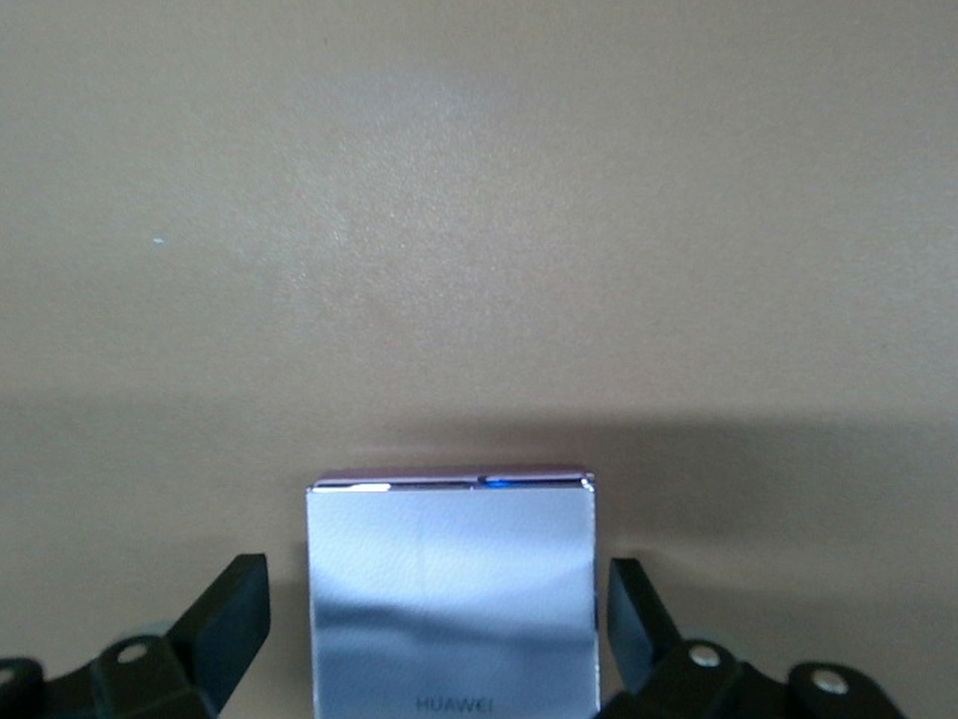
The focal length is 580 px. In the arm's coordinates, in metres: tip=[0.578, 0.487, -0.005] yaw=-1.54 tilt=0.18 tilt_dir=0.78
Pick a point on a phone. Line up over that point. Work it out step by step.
Phone: pixel (449, 599)
Where the gripper would land: (444, 572)
Gap right in the image ≈ 0.004 m
Gap up in the image ≈ -0.003 m
Image right, in the arm's axes = (cos(yaw), sin(yaw)) = (cos(-1.54), sin(-1.54)) = (0.031, -1.000)
Image up, in the arm's axes = (-sin(yaw), cos(yaw)) = (1.000, 0.031)
Move = gap right * image right + gap up * image up = 0.004 * (0.031, -1.000) + (-0.003) * (1.000, 0.031) = (-0.003, -0.004) m
Target = tip + move = (0.578, 0.487) + (-0.003, -0.004) = (0.575, 0.483) m
Length of the move = sqrt((-0.003)^2 + (-0.004)^2) = 0.005 m
Lined up before moving (within 0.02 m)? 0.005 < 0.02, so yes
